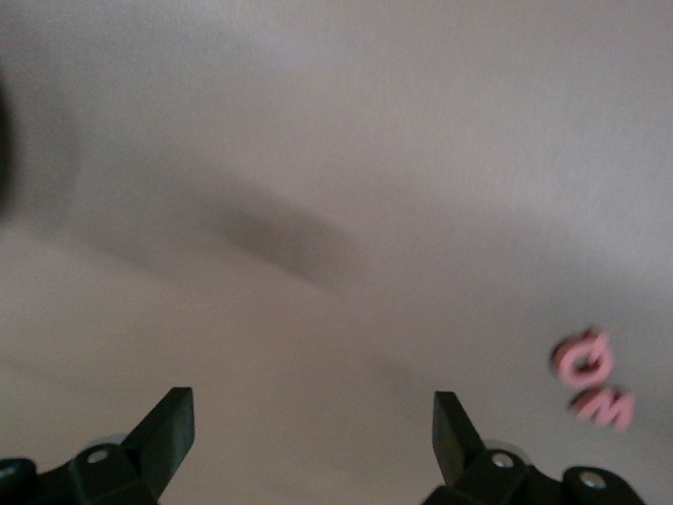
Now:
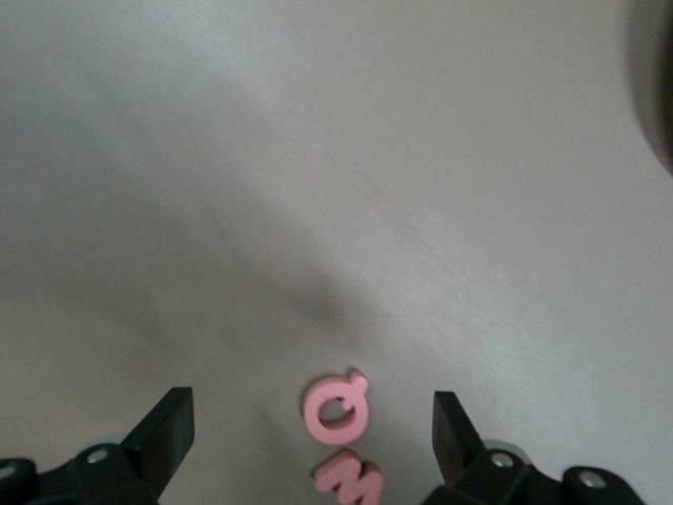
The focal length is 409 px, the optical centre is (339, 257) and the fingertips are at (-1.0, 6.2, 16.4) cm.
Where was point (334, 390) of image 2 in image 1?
[583, 348]
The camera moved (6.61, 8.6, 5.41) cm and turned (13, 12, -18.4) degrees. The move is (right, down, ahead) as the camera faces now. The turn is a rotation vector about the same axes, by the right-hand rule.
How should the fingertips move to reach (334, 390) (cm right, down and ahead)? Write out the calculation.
In image 1: (583, 348)
Lens distortion: small
With the camera's turn undone = (583, 348) rotated by (-13, -12, 18.4) degrees = (442, 500)
Shift in y = 500 - 390 = 110 px
Pixels from centre = 500 - 257 = 243 px
Depth = (focal length * move down - pixels from centre * move ahead) / shift = (409 * 8.6 - 243 * 5.41) / 110 = (3517.4 - 1314.63) / 110 = 2202.77 / 110 = 20.0 cm
Right of the camera = (x - centre x) * depth / focal length = (334 - 339) * 20.0 / 409 = -0.2 cm
Down from the camera = (y - centre y) * depth / focal length = (390 - 257) * 20.0 / 409 = 6.5 cm
From the fingertips = (right, down, depth) - fingertips = (-0.2, 6.5, 20.0) - (-1.0, 6.2, 16.4) = (0.8, 0.3, 3.6) cm
Between the fingers? no
